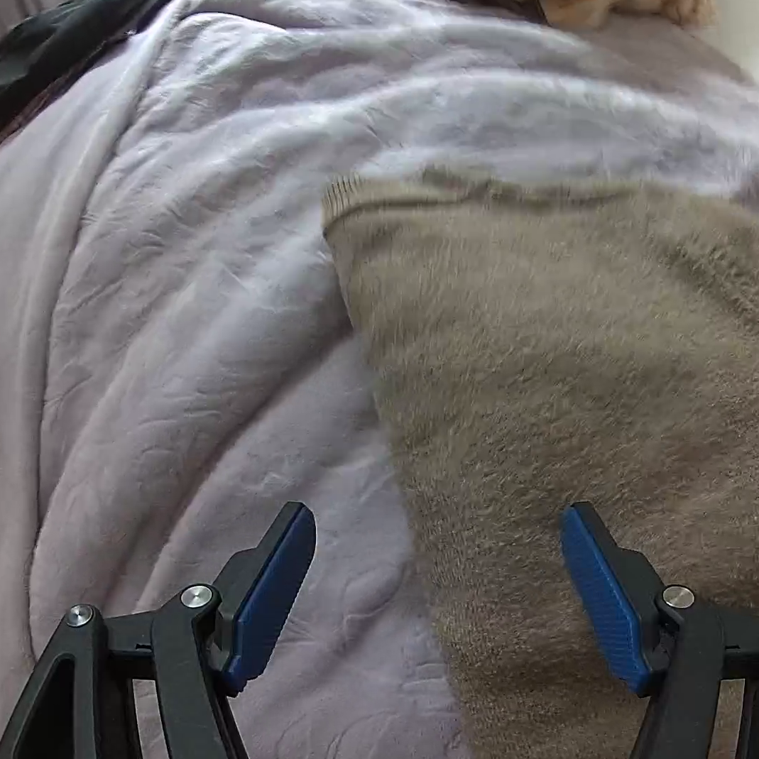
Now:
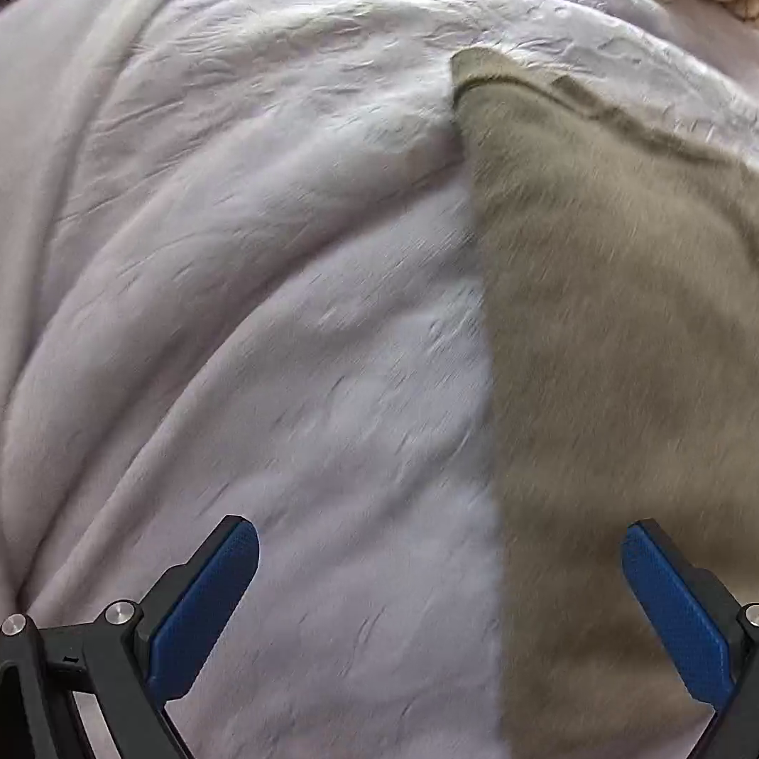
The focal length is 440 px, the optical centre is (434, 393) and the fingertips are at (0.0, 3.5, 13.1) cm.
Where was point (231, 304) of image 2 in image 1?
[184, 481]
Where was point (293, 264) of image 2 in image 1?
[232, 434]
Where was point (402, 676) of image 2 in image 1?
out of view
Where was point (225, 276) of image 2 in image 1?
[176, 457]
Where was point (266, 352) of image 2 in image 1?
[218, 522]
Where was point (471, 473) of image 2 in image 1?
[416, 609]
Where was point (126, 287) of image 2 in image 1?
[102, 472]
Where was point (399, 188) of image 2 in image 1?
[314, 341]
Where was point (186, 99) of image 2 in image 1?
[126, 278]
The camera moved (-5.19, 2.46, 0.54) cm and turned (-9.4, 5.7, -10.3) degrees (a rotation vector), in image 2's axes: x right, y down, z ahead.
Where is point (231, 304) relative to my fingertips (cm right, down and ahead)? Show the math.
In image 1: (184, 481)
Lens distortion: too large to triangulate
Depth by eye ≈ 15.8 cm
Right of the camera ≈ -8.0 cm
Down from the camera ≈ -3.5 cm
Offset = (right, down, depth) - fingertips = (-8.0, -3.5, 15.8) - (0.0, 3.5, 13.1) = (-8.0, -7.0, 2.7) cm
Between the fingers? no
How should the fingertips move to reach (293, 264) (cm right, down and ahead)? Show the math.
In image 1: (232, 434)
Lens distortion: too large to triangulate
Depth by eye ≈ 16.4 cm
Right of the camera ≈ -5.6 cm
Down from the camera ≈ -5.1 cm
Offset = (right, down, depth) - fingertips = (-5.6, -5.1, 16.4) - (0.0, 3.5, 13.1) = (-5.6, -8.6, 3.3) cm
Between the fingers? no
